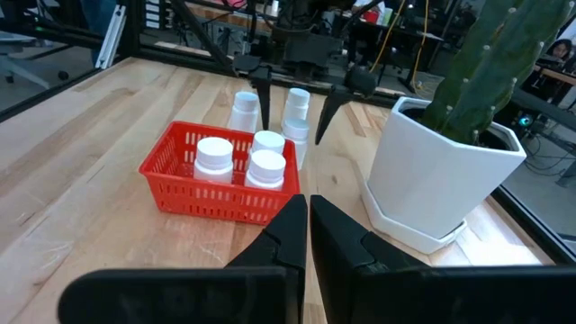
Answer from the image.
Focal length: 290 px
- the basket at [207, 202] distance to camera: 29.8 cm
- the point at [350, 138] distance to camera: 55.7 cm
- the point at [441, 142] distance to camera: 26.8 cm
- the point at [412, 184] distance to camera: 30.4 cm
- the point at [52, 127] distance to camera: 39.1 cm
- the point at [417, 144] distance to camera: 29.0 cm
